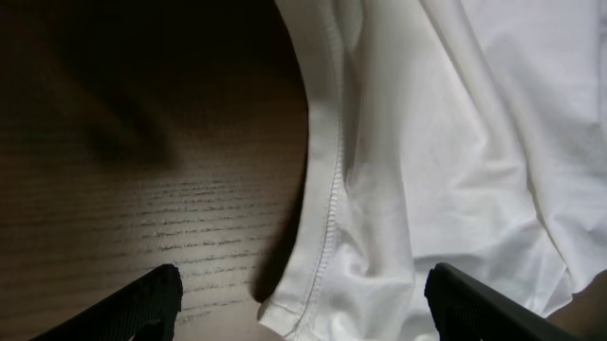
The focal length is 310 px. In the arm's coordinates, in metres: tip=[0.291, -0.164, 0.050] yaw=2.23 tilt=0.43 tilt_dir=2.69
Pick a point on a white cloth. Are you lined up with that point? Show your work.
White cloth: at (456, 89)
Where the gripper would land: (256, 208)
Offset right in the image ≈ 0.115 m
Offset up in the image ≈ 0.057 m
Image right, in the arm's axes = (cos(yaw), sin(yaw)) = (cos(2.23), sin(2.23)) = (-0.612, 0.790)
Image up, in the arm's axes = (-sin(yaw), cos(yaw)) = (-0.790, -0.612)
Move = offset right × image right + offset up × image up = 0.115 × (-0.612, 0.790) + 0.057 × (-0.790, -0.612) = (-0.115, 0.056) m
New position = tip + move = (0.291, -0.164) + (-0.115, 0.056) = (0.176, -0.108) m
Distance to move = √((-0.115)² + 0.056²) = 0.128 m
Lined up (within 0.02 m)? 0.128 ≥ 0.02, so no
